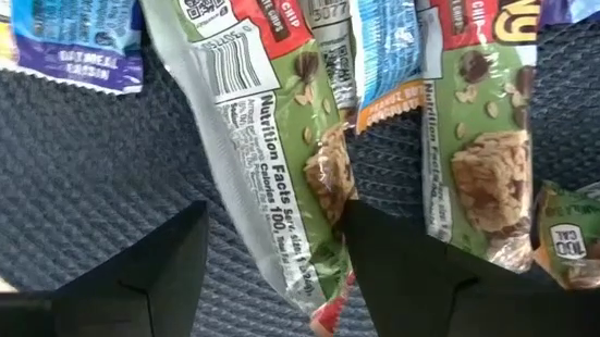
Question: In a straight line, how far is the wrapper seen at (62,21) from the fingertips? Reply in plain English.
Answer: About 0.080 metres straight-line.

